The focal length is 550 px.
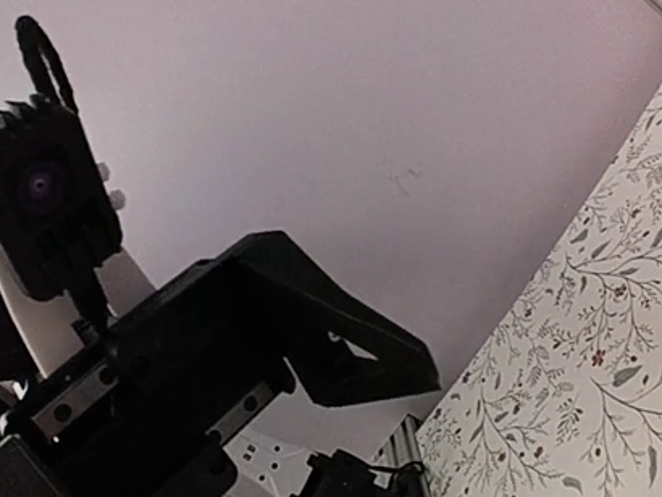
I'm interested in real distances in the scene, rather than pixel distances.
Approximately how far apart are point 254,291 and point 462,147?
57.5 cm

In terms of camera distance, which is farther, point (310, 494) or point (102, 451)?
point (310, 494)

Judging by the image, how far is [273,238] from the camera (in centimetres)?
18.6

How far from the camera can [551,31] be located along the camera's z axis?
0.679m

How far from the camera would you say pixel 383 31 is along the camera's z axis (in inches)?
26.83

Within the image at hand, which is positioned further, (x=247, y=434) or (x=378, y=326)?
(x=247, y=434)

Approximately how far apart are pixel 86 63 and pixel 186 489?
676mm

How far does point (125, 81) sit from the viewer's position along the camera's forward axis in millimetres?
691

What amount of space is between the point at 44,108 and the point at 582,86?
72.4cm

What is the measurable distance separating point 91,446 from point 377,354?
0.106 metres

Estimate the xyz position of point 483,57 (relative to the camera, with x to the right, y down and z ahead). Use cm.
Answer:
(19.9, -25.8, 68.8)

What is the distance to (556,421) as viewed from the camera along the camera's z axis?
18.28 inches

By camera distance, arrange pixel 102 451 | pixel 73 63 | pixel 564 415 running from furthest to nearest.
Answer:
pixel 73 63 > pixel 564 415 > pixel 102 451

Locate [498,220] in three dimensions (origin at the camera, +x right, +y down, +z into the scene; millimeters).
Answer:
(228, -40, 730)

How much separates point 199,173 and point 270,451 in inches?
14.68

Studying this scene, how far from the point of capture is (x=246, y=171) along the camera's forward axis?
0.718 m

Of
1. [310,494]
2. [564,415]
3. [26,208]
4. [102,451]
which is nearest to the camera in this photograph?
[26,208]

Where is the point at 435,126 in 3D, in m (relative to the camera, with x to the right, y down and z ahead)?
(0.135, -0.162, 0.707)

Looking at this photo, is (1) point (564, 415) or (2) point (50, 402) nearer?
(2) point (50, 402)

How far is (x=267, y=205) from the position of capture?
2.386 feet

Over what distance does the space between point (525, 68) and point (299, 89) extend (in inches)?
11.97

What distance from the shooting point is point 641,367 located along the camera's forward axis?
0.399 m

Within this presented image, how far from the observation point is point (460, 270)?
0.744 m
